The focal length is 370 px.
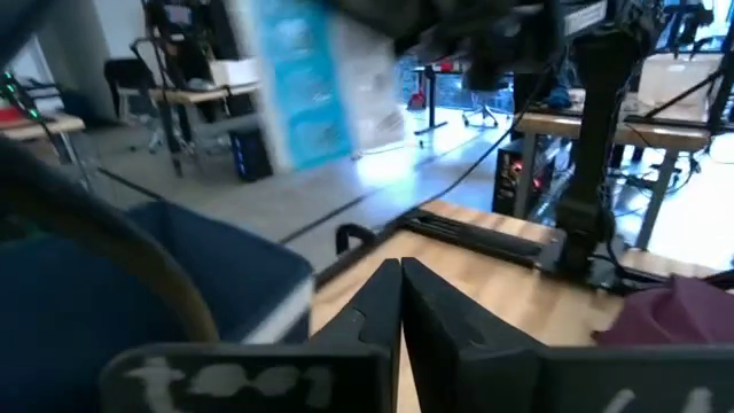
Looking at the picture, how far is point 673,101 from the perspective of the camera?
5.505 ft

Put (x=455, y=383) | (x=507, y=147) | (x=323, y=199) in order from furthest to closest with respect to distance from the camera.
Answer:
(x=323, y=199) → (x=507, y=147) → (x=455, y=383)

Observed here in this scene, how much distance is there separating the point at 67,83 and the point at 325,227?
449.8 centimetres

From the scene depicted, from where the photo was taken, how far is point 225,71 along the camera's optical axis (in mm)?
3421

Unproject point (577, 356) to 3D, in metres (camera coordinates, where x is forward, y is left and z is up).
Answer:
(0.035, -0.020, -0.014)

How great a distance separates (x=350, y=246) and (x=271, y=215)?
7.406 ft

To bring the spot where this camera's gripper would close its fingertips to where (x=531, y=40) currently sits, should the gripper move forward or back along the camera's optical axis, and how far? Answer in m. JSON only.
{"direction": "forward", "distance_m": 0.211}

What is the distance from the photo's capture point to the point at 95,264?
396 mm

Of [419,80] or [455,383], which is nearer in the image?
[455,383]

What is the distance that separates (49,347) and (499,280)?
65.2 centimetres

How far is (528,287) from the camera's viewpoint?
2.195 ft

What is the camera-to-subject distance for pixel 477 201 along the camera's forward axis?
3.040m

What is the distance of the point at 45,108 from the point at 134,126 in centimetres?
273.6

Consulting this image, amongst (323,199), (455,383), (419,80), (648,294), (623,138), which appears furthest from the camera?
(419,80)

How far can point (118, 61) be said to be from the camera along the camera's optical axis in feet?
14.661

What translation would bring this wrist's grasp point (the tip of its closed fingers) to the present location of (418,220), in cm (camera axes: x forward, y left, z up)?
(78.4, -10.6, -0.6)

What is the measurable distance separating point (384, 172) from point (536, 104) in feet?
6.073

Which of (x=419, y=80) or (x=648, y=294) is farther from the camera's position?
(x=419, y=80)

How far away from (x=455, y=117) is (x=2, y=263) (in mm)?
5309

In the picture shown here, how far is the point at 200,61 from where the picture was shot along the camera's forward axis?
11.593 ft

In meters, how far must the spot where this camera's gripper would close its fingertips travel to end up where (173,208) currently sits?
0.407

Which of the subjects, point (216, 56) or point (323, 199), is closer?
point (323, 199)

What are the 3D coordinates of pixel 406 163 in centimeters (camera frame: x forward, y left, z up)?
(398.3, -39.5, 50.0)

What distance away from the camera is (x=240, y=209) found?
306.7 cm

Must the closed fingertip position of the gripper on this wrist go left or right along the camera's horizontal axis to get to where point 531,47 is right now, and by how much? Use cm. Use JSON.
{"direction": "right", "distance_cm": 13.1}

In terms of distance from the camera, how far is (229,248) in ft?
1.286

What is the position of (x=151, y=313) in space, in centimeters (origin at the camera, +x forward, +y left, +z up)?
(44.7, 26.4, -12.6)
